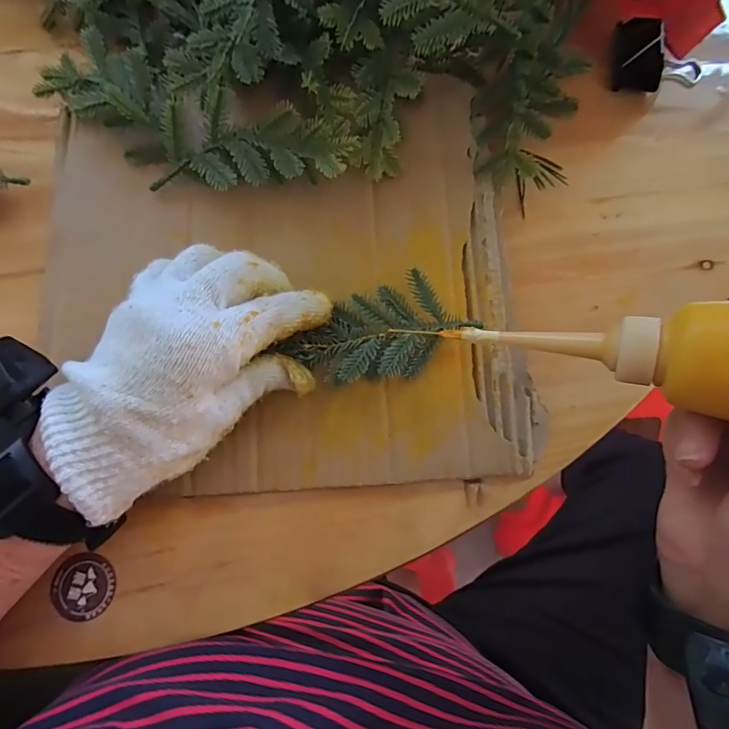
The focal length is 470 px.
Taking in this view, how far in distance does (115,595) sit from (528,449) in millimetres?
243

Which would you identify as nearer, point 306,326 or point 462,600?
point 306,326

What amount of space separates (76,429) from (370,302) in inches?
6.12

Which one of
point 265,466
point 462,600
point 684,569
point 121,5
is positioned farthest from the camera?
point 462,600

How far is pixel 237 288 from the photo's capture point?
228 mm

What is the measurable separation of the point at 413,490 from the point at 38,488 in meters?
0.182

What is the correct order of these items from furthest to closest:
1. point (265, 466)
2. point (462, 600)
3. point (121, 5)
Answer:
1. point (462, 600)
2. point (121, 5)
3. point (265, 466)

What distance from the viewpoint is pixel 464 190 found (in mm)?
290

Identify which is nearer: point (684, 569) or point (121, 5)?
point (684, 569)

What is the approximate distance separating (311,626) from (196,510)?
0.332ft

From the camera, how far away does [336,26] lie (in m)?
0.255

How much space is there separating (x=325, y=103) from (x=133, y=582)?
0.959ft

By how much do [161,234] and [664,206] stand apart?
0.321 meters

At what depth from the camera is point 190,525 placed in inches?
10.38

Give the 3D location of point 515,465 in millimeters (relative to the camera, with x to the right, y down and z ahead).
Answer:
(86, 58, 267)

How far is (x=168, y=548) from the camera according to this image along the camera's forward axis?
0.262 m

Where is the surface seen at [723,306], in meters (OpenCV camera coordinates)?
(0.145, -0.023, 0.188)

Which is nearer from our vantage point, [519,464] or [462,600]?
[519,464]

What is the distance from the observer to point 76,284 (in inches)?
11.17

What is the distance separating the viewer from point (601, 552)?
15.41 inches

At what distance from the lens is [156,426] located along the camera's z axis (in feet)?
0.663

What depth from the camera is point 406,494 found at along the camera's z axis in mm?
268

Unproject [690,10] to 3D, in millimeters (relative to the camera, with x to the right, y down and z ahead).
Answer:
(196, -213, 281)
